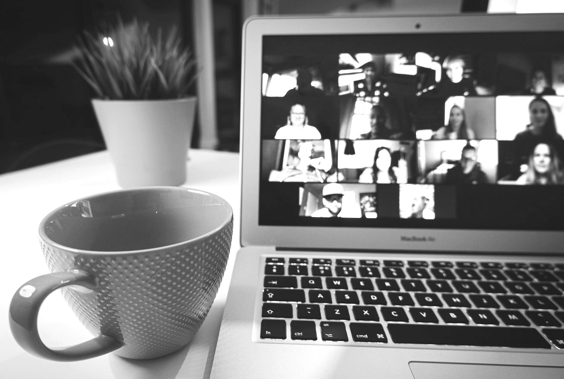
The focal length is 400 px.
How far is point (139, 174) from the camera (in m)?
0.47
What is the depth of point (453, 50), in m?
0.35
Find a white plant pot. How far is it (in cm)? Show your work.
Position in the image: (147, 138)
Edges: (93, 100), (185, 166)
Apparent size = √((185 − 93)² + (166 − 100)²) = 113 px
Actual size ≈ 13.3 cm
Depth = focal length × actual size / apparent size = 400 × 13.3 / 113 = 47.1 cm
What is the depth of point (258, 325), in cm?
24.8
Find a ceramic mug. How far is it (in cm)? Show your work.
Position in the image: (129, 270)
Edges: (11, 329), (231, 221)
Apparent size = √((231 − 11)² + (329 − 221)²) = 245 px
Actual size ≈ 13.1 cm
Depth = focal length × actual size / apparent size = 400 × 13.1 / 245 = 21.4 cm
